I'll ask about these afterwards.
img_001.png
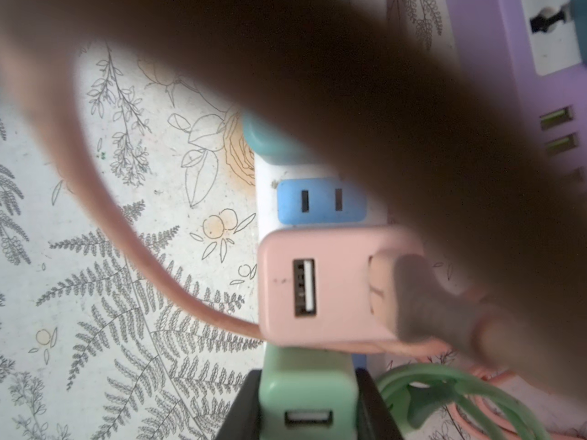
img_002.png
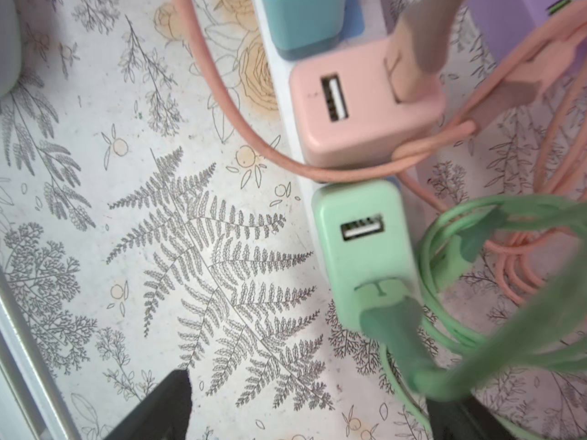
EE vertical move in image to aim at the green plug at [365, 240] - up
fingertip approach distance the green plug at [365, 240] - 0.6 in
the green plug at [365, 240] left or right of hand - right
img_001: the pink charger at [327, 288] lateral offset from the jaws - right 0.2 in
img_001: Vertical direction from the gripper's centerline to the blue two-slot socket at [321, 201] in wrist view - up
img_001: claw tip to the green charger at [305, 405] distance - 0.8 in
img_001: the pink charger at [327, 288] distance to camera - 2.8 in
